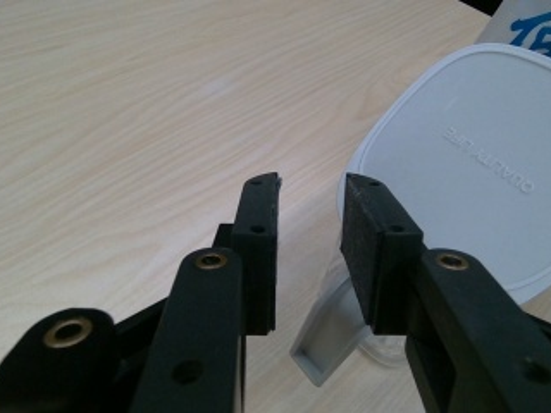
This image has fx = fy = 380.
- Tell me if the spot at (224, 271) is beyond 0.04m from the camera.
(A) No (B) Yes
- B
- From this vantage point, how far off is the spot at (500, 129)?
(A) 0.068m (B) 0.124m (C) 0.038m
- B
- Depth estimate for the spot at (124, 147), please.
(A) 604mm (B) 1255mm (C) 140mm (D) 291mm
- D
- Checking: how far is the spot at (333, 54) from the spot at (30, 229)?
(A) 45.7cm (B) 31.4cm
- B
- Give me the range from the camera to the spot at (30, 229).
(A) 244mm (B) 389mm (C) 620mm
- A
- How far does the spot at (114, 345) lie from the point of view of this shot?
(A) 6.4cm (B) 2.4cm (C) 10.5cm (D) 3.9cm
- A
